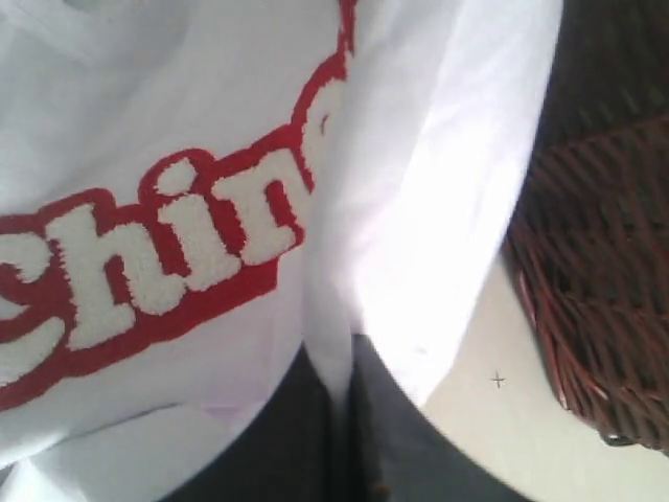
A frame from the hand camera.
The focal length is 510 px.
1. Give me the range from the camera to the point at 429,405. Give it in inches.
11.7in.
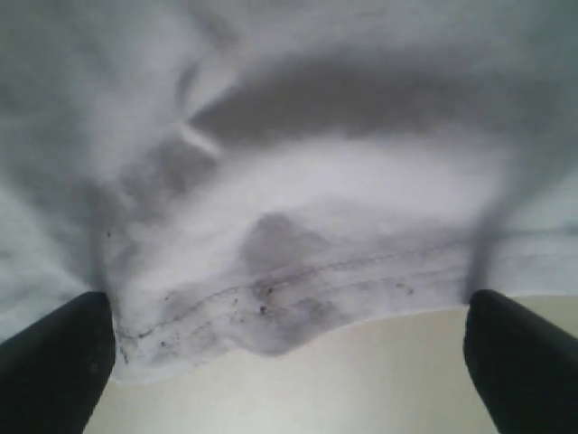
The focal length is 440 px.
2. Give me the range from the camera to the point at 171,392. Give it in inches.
5.6in.
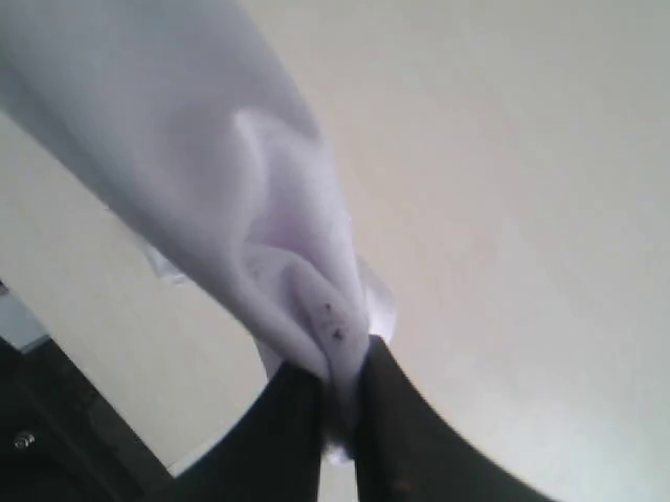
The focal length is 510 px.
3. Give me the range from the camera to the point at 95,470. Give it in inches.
11.0in.
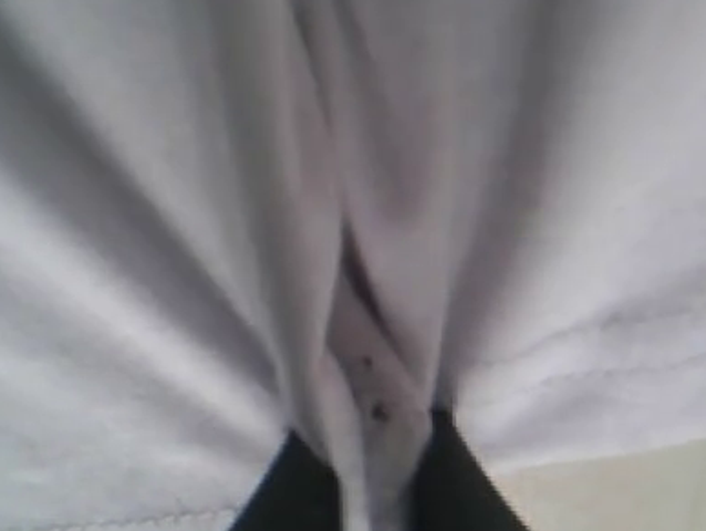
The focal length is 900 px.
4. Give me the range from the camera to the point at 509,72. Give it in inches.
3.8in.
